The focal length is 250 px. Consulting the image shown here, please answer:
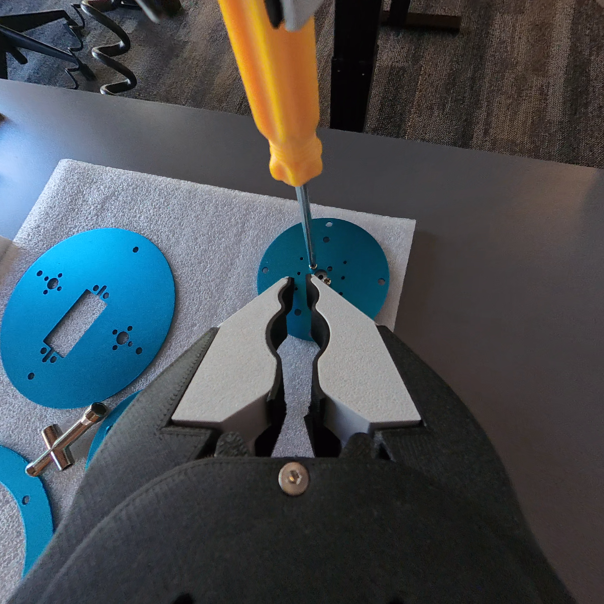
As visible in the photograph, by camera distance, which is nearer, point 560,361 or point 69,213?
point 560,361

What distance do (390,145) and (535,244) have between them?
0.113m

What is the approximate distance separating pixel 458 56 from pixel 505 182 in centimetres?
149.5

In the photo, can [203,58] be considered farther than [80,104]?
Yes

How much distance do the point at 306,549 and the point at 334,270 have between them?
12.9 centimetres

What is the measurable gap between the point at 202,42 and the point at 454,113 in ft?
4.205

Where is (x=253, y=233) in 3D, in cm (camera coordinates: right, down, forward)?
(-3.3, -4.6, 17.1)

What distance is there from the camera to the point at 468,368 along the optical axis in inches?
5.46

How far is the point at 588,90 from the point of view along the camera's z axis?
3.325 ft

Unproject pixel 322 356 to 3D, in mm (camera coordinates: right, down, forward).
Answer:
(7, 18, 83)

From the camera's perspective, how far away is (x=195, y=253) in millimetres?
171

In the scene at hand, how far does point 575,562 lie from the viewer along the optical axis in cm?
11.4

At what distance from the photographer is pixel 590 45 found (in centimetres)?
106.8

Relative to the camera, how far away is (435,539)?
4.3 centimetres

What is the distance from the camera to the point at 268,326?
0.315 feet

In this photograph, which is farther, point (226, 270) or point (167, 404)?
point (226, 270)

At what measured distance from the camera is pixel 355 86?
513 mm

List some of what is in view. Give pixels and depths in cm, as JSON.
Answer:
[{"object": "small round blue plate", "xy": [351, 258], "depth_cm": 15.6}, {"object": "silver cross-shaped socket key", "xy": [62, 441], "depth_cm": 13.9}, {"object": "grey worktop", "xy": [490, 261], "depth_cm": 15.3}, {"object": "white foam sheet", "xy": [183, 209], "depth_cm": 18.2}, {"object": "rectangular cut-out", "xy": [85, 317], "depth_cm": 16.6}]
